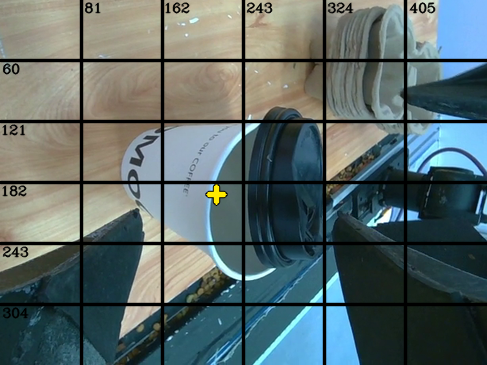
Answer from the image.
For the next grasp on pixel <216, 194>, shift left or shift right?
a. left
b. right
a. left
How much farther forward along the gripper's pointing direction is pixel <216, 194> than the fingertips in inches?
0.6 inches.
